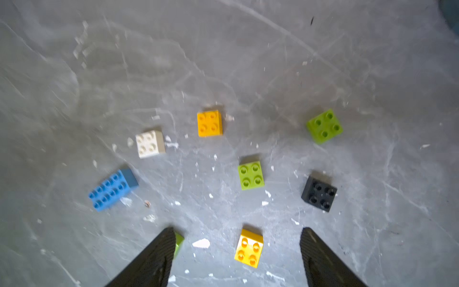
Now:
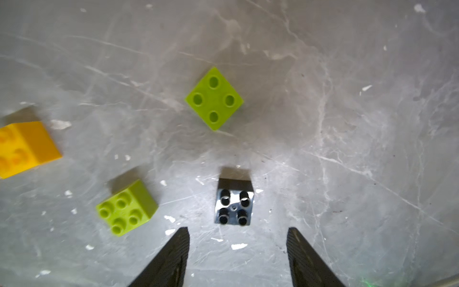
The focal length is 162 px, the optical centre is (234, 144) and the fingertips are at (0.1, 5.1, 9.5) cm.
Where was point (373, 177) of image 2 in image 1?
[429, 213]
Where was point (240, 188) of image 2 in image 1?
[326, 185]
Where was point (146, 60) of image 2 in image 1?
[287, 97]
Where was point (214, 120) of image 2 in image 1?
[324, 135]
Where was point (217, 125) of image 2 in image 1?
[324, 140]
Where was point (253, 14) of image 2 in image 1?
[353, 88]
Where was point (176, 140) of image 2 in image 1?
[289, 144]
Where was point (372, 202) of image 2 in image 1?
[427, 235]
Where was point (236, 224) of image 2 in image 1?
[321, 208]
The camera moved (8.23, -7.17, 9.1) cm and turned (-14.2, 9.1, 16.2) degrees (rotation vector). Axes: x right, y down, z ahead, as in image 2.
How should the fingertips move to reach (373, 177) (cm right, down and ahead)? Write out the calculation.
Same point in image 1: (429, 213)
Lens distortion: small
Without the rotation = (429, 213) rotated by (14.2, -9.1, -16.2) degrees = (376, 120)
Parallax in y = 120 - 177 = -57 px
Pixels from centre = 120 - 144 = -24 px
Depth = (focal length · move down - pixels from centre · move ahead) / parallax = (162 · (-7.17) - (-24) · 9.1) / (-57) = (-1161.54 - (-218.4)) / (-57) = -943.14 / (-57) = 16.5 cm
Right of the camera ≈ 14.2 cm
Down from the camera ≈ 3.2 cm
From the fingertips = (right, down, depth) - fingertips = (14.2, 3.2, 16.5) - (0.1, 5.1, 9.5) = (14.1, -1.9, 7.0) cm
Would the fingertips close on that exact spot? no
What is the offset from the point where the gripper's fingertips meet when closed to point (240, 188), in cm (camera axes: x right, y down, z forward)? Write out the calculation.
Same point in image 1: (326, 185)
Lens distortion: small
Without the rotation = (326, 185) rotated by (14.2, -9.1, -16.2) degrees = (295, 122)
Parallax in y = 122 - 188 = -66 px
Pixels from centre = 122 - 144 = -22 px
Depth = (focal length · move down - pixels from centre · move ahead) / parallax = (162 · (-7.17) - (-22) · 9.1) / (-66) = (-1161.54 - (-200.2)) / (-66) = -961.34 / (-66) = 14.6 cm
Right of the camera ≈ 0.5 cm
Down from the camera ≈ 3.7 cm
From the fingertips = (right, down, depth) - fingertips = (0.5, 3.7, 14.6) - (0.1, 5.1, 9.5) = (0.4, -1.4, 5.1) cm
Would the fingertips close on that exact spot? no
